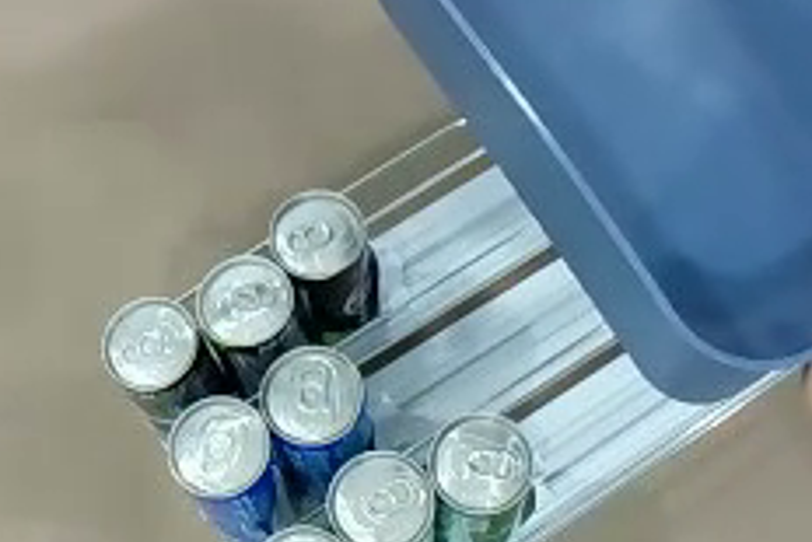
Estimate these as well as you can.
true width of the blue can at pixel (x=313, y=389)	45 millimeters.
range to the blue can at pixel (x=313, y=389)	622 millimeters.
